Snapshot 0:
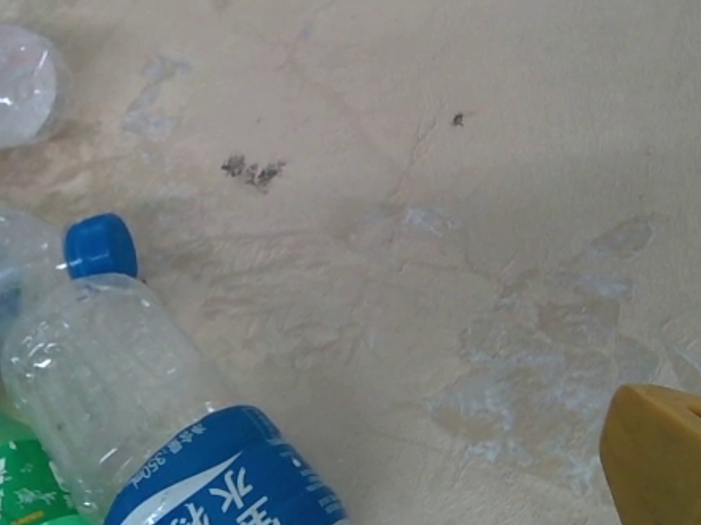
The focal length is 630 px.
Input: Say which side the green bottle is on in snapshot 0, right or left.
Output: left
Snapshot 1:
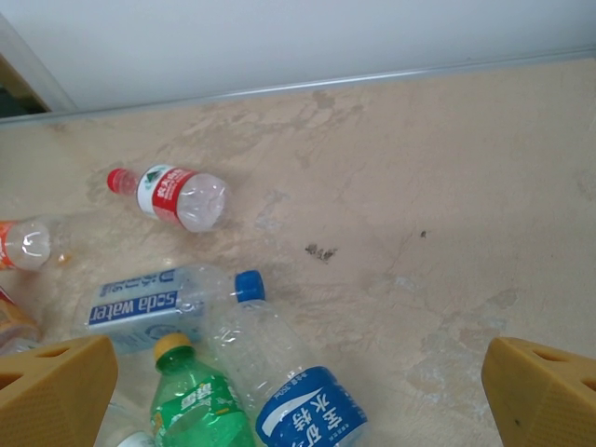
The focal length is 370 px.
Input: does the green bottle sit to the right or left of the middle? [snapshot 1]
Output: left
